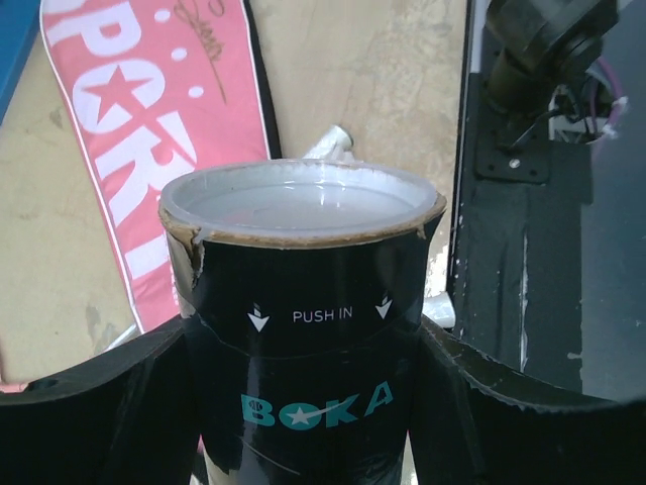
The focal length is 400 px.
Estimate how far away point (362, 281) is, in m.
0.078
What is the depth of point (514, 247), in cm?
36.5
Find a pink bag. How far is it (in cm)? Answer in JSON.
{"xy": [163, 78], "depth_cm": 41.8}
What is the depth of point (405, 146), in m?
0.410
